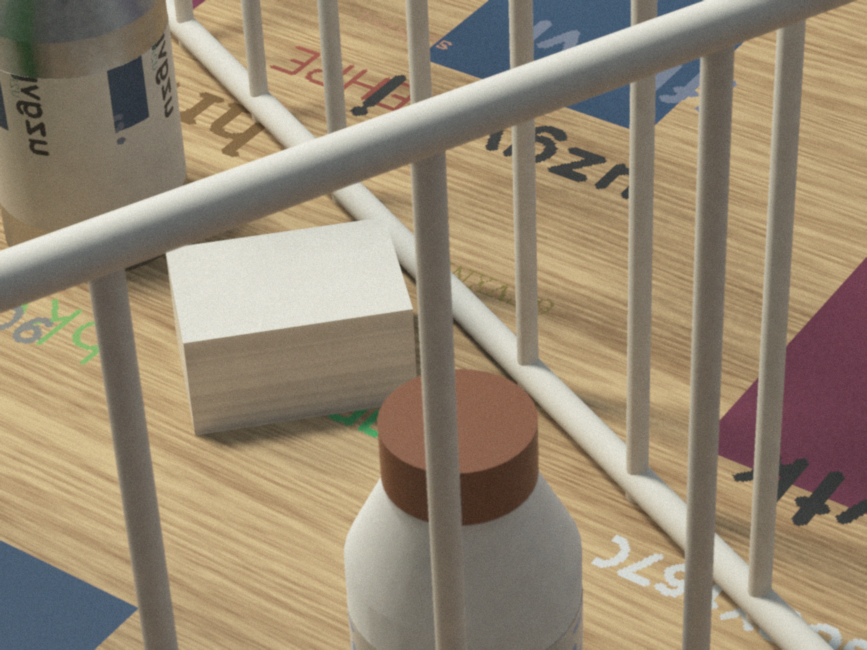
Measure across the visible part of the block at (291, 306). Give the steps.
Real size ≈ 4.9 cm
Endpoints: (280, 232), (309, 417)
Size in pixels = √((309 - 280)² + (417 - 232)²) = 187 px
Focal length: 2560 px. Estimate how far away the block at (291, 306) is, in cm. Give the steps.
Depth = focal length · real size / size in pixels = 2560 · 4.9 / 187 = 67.1 cm
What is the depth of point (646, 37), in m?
0.396
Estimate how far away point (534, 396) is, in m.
0.640
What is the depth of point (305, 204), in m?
0.718
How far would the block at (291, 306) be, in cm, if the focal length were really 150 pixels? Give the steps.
Depth = focal length · real size / size in pixels = 150 · 4.9 / 187 = 3.9 cm
